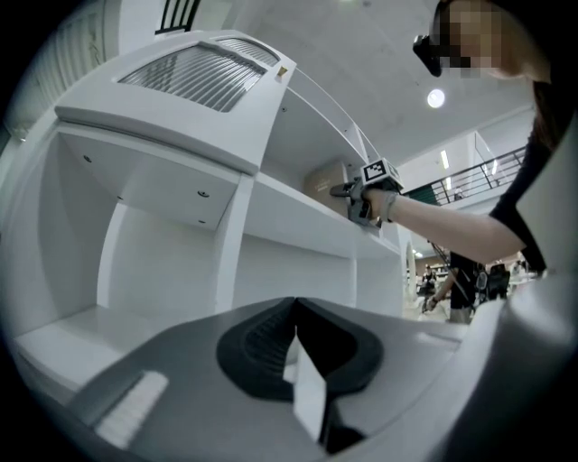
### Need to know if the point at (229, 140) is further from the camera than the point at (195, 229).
No

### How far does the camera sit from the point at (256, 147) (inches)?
5.7 inches

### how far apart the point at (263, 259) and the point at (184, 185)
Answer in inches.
12.2 inches

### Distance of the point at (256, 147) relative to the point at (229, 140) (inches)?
1.3 inches

